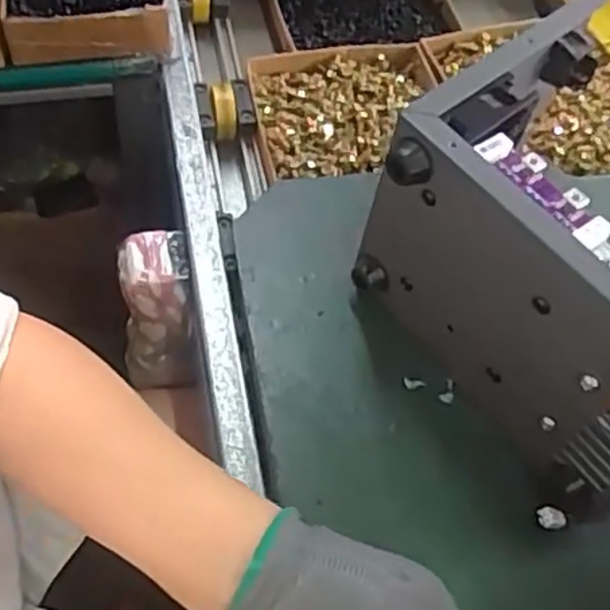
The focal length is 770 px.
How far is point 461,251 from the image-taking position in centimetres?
42.3

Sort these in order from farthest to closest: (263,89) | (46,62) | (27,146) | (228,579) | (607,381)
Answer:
(27,146), (263,89), (46,62), (607,381), (228,579)

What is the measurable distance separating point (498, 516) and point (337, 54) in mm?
423

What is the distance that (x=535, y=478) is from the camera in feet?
1.48

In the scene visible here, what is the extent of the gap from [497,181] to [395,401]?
16.2 cm

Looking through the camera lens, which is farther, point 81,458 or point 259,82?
point 259,82

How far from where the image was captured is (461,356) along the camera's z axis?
1.541ft

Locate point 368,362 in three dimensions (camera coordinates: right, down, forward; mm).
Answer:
(39, 36, 496)

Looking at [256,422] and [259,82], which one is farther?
[259,82]

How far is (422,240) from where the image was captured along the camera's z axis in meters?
0.44

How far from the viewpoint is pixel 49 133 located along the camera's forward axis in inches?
34.74

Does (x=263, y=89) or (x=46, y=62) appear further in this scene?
(x=263, y=89)

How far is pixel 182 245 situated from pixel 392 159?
19.9cm

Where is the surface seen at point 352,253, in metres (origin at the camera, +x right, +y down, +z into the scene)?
(0.032, -0.036, 0.532)

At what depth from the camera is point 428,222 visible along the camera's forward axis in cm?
43.0

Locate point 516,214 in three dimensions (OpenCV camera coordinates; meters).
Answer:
(0.100, -0.044, 0.375)

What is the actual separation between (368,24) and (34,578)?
1.870 ft

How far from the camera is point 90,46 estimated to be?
59.3cm

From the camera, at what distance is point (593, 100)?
682mm

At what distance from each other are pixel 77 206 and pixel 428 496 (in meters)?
0.68

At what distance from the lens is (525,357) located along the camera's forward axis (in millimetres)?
422

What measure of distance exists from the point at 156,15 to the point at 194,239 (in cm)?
19.2

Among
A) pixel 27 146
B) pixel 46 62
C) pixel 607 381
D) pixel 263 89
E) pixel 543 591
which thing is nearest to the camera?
pixel 607 381
